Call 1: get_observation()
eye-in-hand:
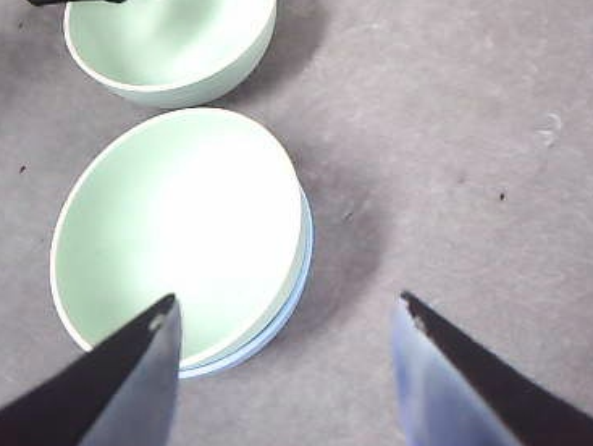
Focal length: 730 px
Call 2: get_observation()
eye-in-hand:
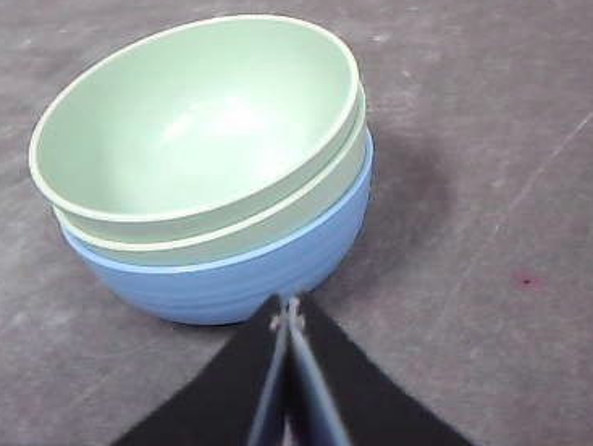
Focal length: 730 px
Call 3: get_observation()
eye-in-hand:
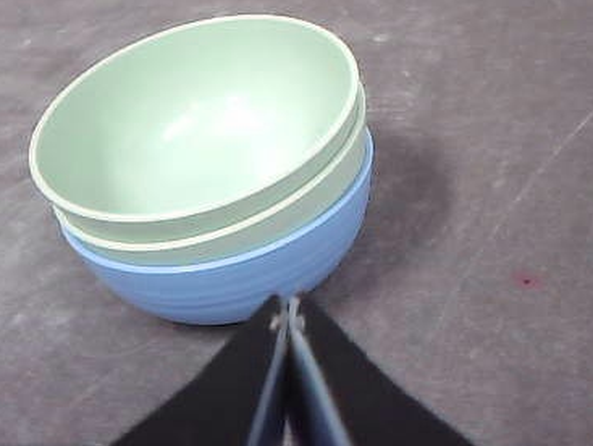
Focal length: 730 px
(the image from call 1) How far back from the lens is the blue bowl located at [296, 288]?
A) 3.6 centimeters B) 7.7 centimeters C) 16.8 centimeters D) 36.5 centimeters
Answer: D) 36.5 centimeters
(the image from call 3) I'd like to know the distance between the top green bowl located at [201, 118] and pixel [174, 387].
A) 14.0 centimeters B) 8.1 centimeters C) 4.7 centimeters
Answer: A) 14.0 centimeters
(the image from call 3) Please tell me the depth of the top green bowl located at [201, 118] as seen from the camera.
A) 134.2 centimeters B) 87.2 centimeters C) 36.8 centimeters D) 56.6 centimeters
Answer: C) 36.8 centimeters
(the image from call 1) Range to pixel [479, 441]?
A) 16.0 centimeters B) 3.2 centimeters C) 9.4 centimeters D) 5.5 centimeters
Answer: C) 9.4 centimeters
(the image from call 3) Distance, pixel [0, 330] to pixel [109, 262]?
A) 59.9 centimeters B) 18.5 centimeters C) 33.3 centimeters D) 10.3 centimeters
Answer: D) 10.3 centimeters
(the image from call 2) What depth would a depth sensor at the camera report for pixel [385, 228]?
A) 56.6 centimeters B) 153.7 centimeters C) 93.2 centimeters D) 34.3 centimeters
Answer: D) 34.3 centimeters
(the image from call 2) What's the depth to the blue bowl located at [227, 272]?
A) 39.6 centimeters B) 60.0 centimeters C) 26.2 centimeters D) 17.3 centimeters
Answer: C) 26.2 centimeters
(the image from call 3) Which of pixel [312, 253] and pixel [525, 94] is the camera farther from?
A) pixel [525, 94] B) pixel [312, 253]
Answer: A) pixel [525, 94]
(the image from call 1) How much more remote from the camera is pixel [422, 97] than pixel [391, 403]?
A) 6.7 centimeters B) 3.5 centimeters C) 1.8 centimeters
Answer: A) 6.7 centimeters
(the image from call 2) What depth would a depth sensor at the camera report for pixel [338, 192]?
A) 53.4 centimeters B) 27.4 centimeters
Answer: B) 27.4 centimeters
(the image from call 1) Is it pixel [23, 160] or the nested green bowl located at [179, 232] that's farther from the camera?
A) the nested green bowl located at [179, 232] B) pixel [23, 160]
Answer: B) pixel [23, 160]
